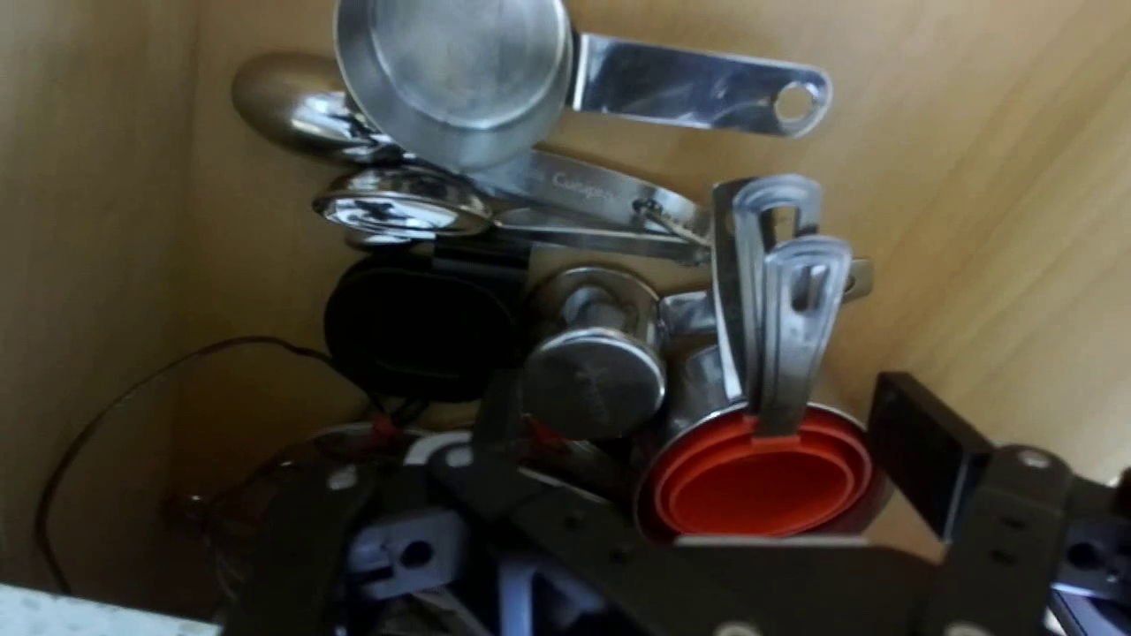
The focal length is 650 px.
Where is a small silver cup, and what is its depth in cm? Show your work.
Pixel: (595, 379)
Endpoints: (615, 436), (625, 271)
Apparent span = sqrt((625 - 615)^2 + (436 - 271)^2) = 165 px
Physical span: about 5.5 cm
Distance from the camera = focal length * physical span / apparent span = 650 * 5.5 / 165 = 21.7 cm
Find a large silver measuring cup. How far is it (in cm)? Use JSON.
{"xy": [469, 61], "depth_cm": 17.4}
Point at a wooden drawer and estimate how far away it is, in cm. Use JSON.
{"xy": [990, 203], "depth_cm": 19.8}
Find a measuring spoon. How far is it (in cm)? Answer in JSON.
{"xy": [764, 495], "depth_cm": 22.0}
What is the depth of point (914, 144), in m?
0.189
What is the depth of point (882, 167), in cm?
19.3
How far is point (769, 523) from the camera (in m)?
0.230
